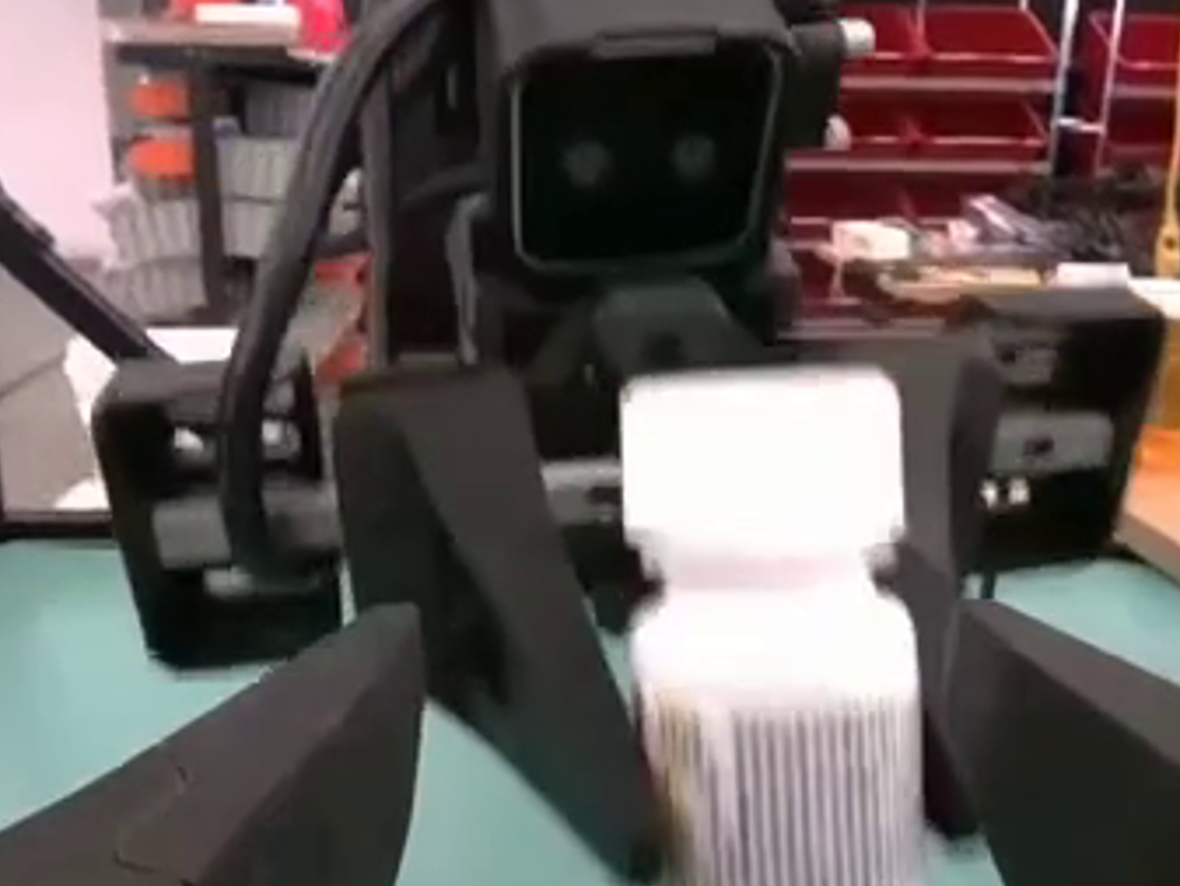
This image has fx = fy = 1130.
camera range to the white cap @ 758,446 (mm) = 141
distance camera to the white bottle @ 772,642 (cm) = 13
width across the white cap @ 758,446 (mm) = 24
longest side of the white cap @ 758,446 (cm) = 3
